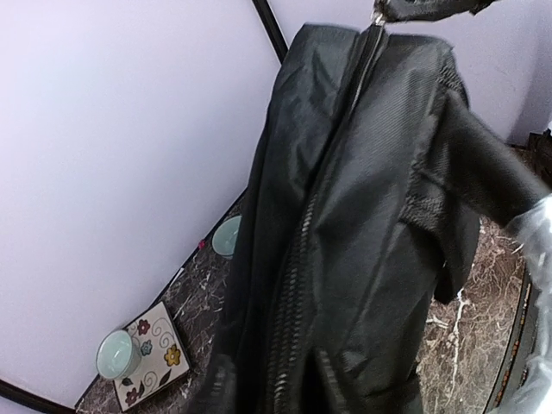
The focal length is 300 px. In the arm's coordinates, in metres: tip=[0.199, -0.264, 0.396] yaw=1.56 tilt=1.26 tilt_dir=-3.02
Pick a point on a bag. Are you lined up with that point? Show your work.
Bag: at (376, 172)
Spot straight below the gripper: below the image
Offset right in the image ≈ 0.052 m
Offset up in the image ≈ 0.068 m
Image right, in the arm's axes = (cos(yaw), sin(yaw)) = (cos(1.56), sin(1.56)) = (0.011, 1.000)
Image up, in the arm's axes = (-sin(yaw), cos(yaw)) = (-1.000, 0.011)
Move = offset right × image right + offset up × image up = 0.052 × (0.011, 1.000) + 0.068 × (-1.000, 0.011) = (-0.067, 0.053) m
New position = tip + move = (0.199, -0.264) + (-0.067, 0.053) = (0.132, -0.211) m
Distance to move = √((-0.067)² + 0.053²) = 0.085 m
Lined up (within 0.02 m)? 0.085 ≥ 0.02, so no
